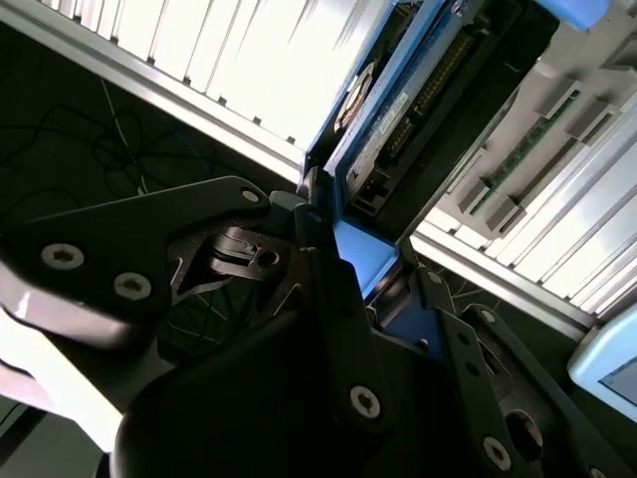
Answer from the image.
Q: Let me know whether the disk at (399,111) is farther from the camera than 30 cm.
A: no
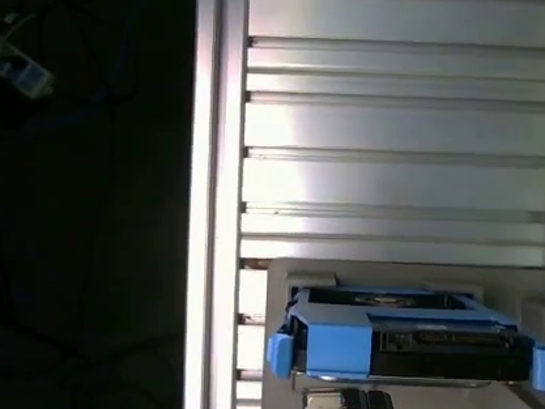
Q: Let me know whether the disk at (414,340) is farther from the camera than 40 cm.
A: no
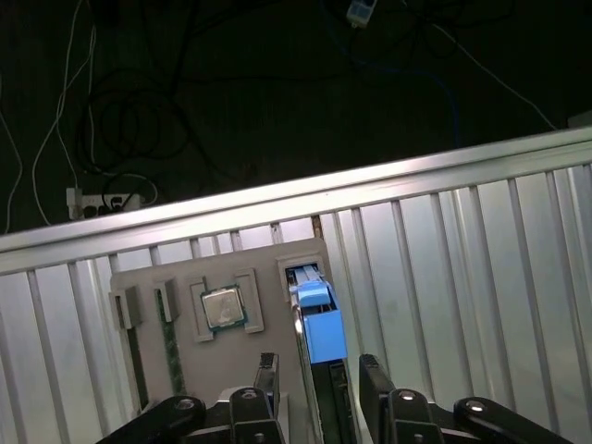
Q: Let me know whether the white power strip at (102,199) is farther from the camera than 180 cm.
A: no
